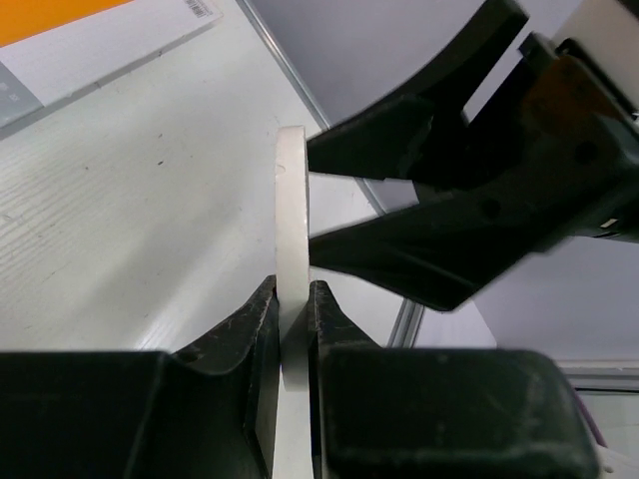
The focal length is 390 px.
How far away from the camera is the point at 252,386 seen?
0.253 feet

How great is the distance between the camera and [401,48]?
1.357 feet

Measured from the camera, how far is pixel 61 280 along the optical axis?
8.83 inches

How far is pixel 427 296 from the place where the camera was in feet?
0.608

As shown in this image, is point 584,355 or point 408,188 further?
point 584,355

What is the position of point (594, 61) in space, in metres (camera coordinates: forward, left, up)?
(0.144, -0.105, 0.067)

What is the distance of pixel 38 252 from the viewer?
21.9cm

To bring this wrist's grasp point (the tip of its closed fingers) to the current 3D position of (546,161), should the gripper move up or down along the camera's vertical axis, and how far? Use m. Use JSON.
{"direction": "up", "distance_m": 0.044}

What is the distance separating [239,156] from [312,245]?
204 mm

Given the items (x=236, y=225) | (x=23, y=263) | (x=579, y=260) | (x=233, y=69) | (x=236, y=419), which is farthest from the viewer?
(x=579, y=260)

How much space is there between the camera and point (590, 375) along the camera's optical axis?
0.605 metres

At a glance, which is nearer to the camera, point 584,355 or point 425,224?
point 425,224

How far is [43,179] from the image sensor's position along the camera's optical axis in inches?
8.96

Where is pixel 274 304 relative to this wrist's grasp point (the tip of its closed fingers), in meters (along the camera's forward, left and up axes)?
(-0.034, 0.006, -0.001)

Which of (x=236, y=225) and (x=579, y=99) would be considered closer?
(x=579, y=99)

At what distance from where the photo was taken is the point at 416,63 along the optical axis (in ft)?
1.368

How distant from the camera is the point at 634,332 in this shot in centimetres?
55.1

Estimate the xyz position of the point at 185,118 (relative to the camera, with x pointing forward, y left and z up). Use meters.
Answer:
(0.308, 0.100, 0.099)

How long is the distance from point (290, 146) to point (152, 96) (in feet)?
0.675

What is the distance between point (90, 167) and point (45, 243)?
0.057m

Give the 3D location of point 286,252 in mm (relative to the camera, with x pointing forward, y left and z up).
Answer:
(119, 8, -3)

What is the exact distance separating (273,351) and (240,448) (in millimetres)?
40

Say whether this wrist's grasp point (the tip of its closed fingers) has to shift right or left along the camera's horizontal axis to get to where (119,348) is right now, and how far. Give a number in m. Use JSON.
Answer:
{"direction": "left", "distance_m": 0.114}

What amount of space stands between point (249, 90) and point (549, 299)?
51.5cm

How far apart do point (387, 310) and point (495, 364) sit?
44.0 centimetres

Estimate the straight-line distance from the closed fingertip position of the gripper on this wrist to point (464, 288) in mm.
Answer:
78

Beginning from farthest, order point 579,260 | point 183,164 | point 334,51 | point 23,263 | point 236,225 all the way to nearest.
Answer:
point 579,260
point 334,51
point 236,225
point 183,164
point 23,263
